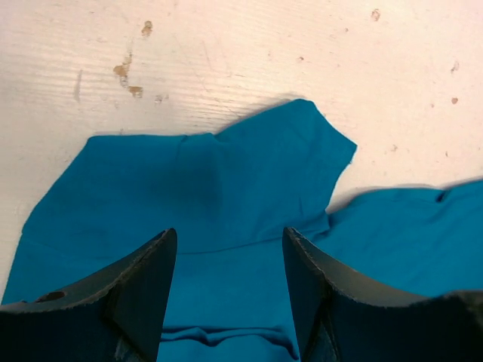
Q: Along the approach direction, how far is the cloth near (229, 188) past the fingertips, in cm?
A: 5.9 cm
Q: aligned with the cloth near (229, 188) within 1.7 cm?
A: no
